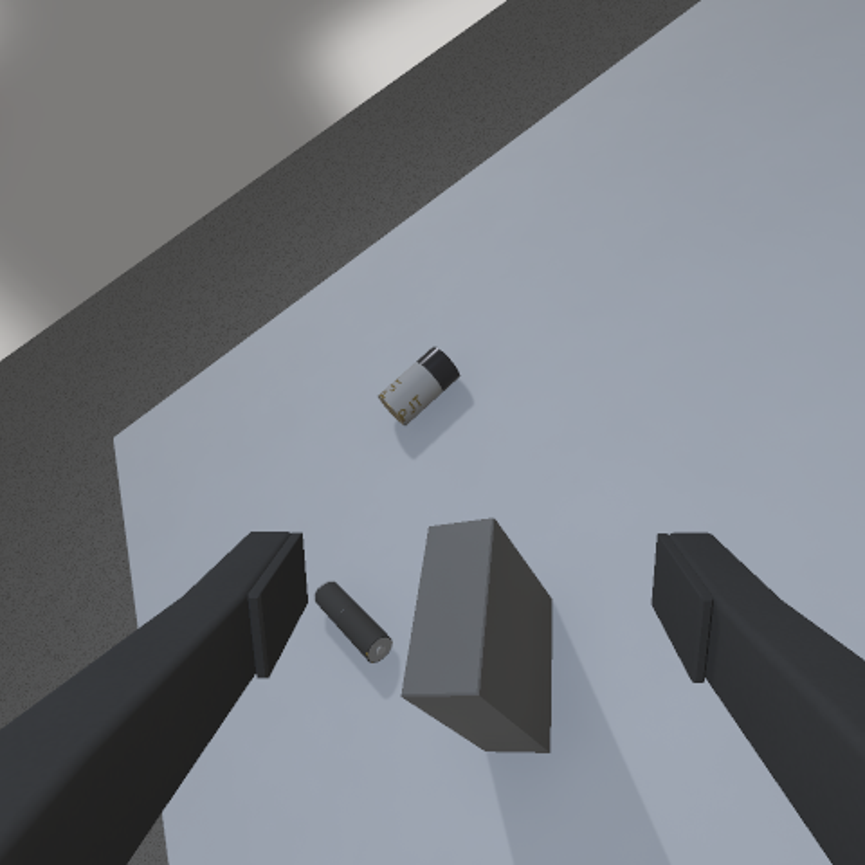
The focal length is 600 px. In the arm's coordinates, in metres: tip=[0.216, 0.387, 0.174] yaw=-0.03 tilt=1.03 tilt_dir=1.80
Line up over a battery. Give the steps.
Battery: pixel (354, 622)
Going straight down, the gripper lands at: (654, 776)
Error right in the picture ≈ -0.161 m
Error up in the picture ≈ 0.089 m
Picture right, in the arm's axes = (cos(yaw), sin(yaw)) = (cos(-0.03), sin(-0.03)) = (1.000, -0.030)
Picture up, in the arm's axes = (-sin(yaw), cos(yaw)) = (0.030, 1.000)
Move = error right × picture right + error up × picture up = -0.161 × (1.000, -0.030) + 0.089 × (0.030, 1.000) = (-0.158, 0.094) m
Goal = tip + move = (0.216, 0.387) + (-0.158, 0.094) = (0.058, 0.481) m
Length of the move = √((-0.158)² + 0.094²) = 0.184 m
Lined up before the move (within 0.02 m)? 0.184 ≥ 0.02, so no
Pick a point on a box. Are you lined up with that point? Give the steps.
Box: pixel (482, 640)
Going straight down, the gripper lands at: (654, 776)
Error right in the picture ≈ -0.046 m
Error up in the picture ≈ 0.034 m
Picture right, in the arm's axes = (cos(yaw), sin(yaw)) = (cos(-0.03), sin(-0.03)) = (1.000, -0.030)
Picture up, in the arm's axes = (-sin(yaw), cos(yaw)) = (0.030, 1.000)
Move = error right × picture right + error up × picture up = -0.046 × (1.000, -0.030) + 0.034 × (0.030, 1.000) = (-0.045, 0.035) m
Goal = tip + move = (0.216, 0.387) + (-0.045, 0.035) = (0.171, 0.422) m
Length of the move = √((-0.045)² + 0.035²) = 0.057 m
Lined up (within 0.02 m)? 0.057 ≥ 0.02, so no
